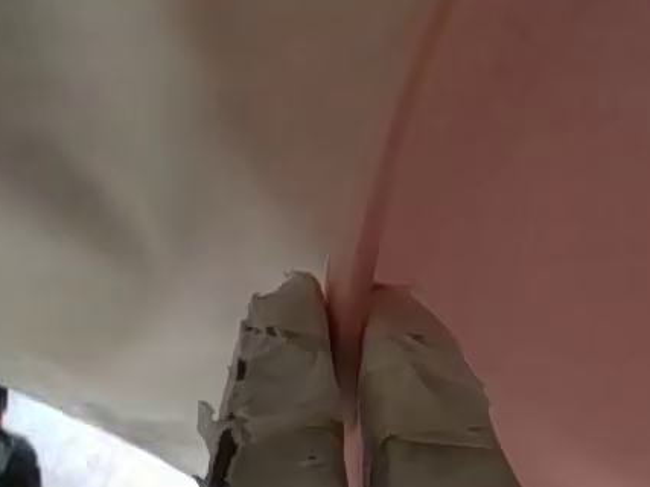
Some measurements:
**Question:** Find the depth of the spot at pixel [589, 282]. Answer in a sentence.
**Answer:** The depth of the spot at pixel [589, 282] is 18.9 cm.

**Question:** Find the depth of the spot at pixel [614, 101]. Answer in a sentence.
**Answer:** The depth of the spot at pixel [614, 101] is 18.0 cm.

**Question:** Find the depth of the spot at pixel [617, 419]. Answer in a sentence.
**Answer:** The depth of the spot at pixel [617, 419] is 20.2 cm.

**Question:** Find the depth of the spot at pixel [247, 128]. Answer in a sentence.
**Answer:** The depth of the spot at pixel [247, 128] is 18.3 cm.

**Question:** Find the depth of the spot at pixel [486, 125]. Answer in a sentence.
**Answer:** The depth of the spot at pixel [486, 125] is 16.6 cm.

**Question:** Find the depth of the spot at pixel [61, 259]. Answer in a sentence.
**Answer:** The depth of the spot at pixel [61, 259] is 19.3 cm.

